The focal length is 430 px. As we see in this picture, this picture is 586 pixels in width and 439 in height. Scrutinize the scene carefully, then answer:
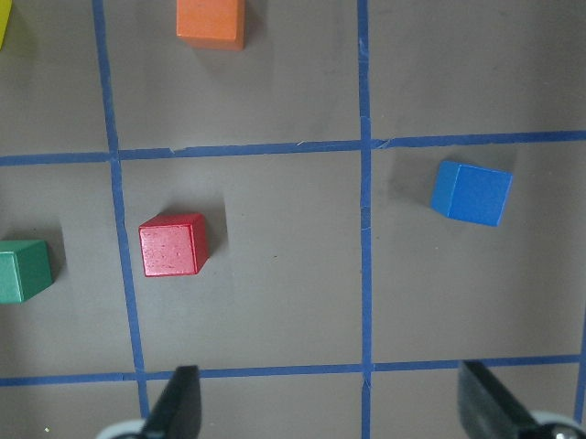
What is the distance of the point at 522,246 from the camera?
43.5cm

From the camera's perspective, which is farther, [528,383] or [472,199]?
[528,383]

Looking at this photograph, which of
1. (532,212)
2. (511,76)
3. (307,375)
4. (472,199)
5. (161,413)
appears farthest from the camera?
(307,375)

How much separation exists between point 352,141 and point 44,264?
33.1 centimetres

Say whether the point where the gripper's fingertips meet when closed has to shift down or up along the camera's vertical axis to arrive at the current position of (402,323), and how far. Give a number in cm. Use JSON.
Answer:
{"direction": "down", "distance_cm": 5.2}

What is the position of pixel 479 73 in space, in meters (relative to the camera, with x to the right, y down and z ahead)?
(0.174, -0.138, 0.401)

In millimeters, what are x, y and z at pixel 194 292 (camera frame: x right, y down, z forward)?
(-105, 76, 444)

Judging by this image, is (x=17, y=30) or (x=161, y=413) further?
(x=17, y=30)

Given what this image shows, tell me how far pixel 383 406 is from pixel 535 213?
0.261 meters

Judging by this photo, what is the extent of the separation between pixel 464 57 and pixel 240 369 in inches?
15.26

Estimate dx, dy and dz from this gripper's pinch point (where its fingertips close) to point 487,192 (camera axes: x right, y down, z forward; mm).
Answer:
(157, -81, 213)

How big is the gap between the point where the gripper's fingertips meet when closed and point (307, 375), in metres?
0.323

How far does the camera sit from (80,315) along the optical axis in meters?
0.448

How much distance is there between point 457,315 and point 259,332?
0.689 feet

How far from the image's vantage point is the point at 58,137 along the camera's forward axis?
411 millimetres

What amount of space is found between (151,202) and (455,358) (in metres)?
0.360

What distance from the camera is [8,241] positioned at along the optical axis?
42.2cm

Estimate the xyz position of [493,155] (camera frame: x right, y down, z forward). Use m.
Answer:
(0.194, -0.063, 0.416)

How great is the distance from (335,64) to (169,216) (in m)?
0.218

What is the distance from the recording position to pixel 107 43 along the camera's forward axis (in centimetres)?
39.4

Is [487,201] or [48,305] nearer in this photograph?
[487,201]

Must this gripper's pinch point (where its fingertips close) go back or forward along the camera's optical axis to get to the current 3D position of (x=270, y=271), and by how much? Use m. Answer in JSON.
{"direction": "forward", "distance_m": 0.279}

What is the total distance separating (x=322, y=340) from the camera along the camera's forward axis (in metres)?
0.455

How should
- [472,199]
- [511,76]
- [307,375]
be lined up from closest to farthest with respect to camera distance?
[472,199], [511,76], [307,375]

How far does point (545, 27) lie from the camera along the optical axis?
15.47 inches

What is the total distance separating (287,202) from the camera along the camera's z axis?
42.5 cm

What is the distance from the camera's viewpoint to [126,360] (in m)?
0.459
